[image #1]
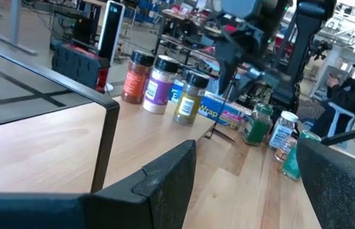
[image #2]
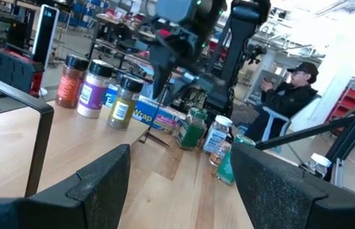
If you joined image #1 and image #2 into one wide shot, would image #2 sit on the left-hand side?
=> no
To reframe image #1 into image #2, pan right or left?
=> right
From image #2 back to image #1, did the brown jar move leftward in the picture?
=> no
